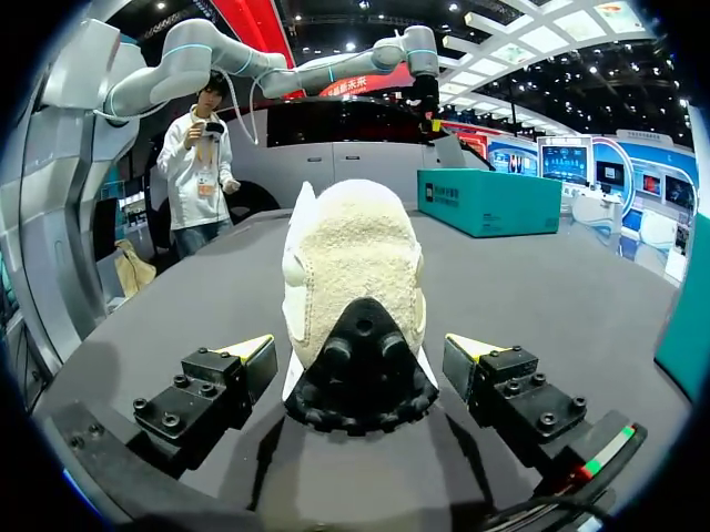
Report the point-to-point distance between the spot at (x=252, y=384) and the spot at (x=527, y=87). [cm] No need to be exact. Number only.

818

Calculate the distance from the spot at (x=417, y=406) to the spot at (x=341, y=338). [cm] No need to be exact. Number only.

6

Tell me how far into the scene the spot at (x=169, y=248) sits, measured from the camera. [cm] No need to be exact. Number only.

242

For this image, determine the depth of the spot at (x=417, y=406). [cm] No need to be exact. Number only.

10

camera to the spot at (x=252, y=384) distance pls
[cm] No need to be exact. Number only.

8

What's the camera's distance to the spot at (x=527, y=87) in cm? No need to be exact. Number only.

422

